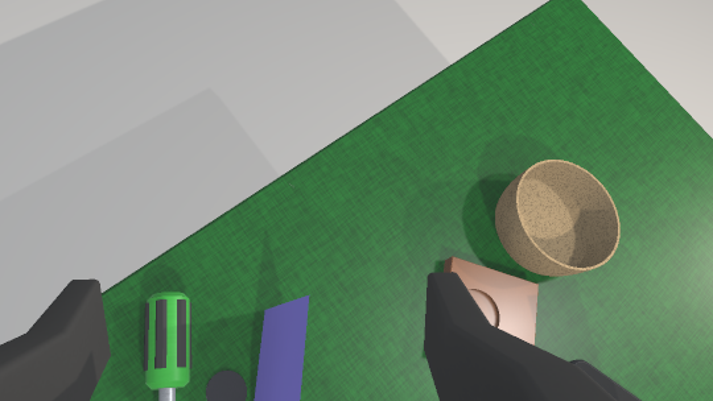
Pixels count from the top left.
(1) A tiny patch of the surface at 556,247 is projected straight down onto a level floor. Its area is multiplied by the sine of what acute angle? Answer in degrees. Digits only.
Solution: 90
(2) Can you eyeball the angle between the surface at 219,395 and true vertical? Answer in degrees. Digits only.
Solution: 90
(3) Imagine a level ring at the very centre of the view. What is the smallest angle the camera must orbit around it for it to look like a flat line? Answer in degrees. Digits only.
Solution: 63
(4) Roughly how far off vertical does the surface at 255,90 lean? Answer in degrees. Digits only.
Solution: 90
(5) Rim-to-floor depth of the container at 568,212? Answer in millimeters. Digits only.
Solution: 29
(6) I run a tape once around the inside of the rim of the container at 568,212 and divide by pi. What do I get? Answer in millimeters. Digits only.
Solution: 79
